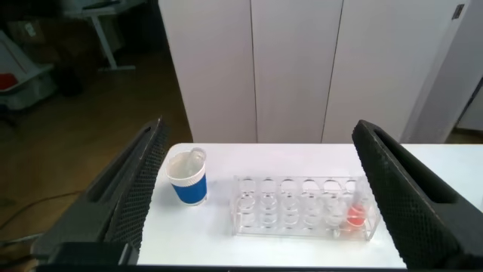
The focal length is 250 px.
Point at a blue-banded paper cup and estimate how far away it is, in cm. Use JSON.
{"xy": [185, 169], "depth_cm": 46.4}
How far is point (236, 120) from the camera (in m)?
1.395
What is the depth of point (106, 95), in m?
2.639
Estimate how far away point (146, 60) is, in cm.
333.3
